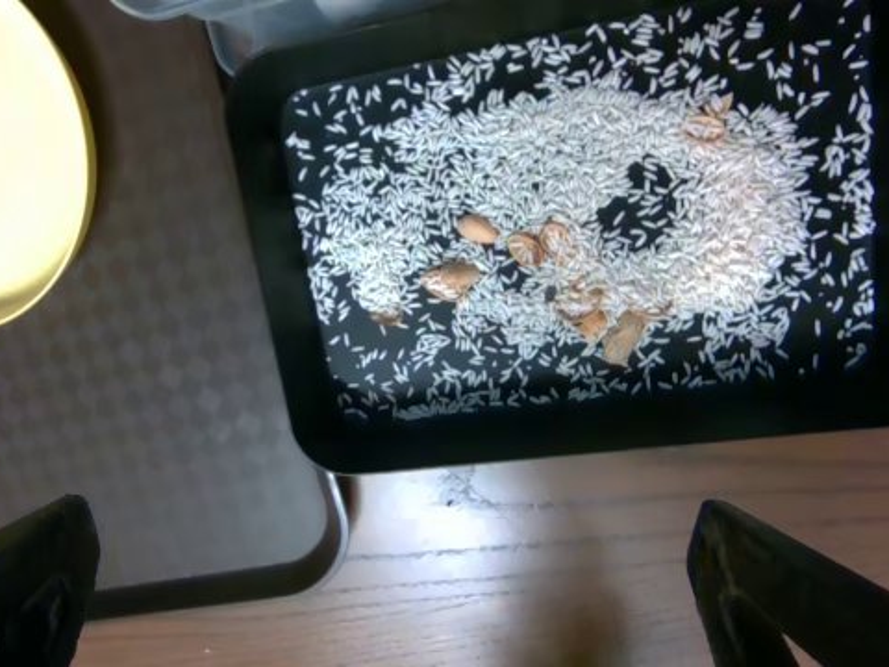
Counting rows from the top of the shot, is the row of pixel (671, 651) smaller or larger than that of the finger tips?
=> Larger.
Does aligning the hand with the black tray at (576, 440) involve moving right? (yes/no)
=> Yes.
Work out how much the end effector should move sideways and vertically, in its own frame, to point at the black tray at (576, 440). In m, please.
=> Right: 0.086 metres, down: 0.087 metres.
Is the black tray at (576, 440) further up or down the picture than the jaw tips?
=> Up.
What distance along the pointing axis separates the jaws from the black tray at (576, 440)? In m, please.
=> Roughly 0.156 metres.
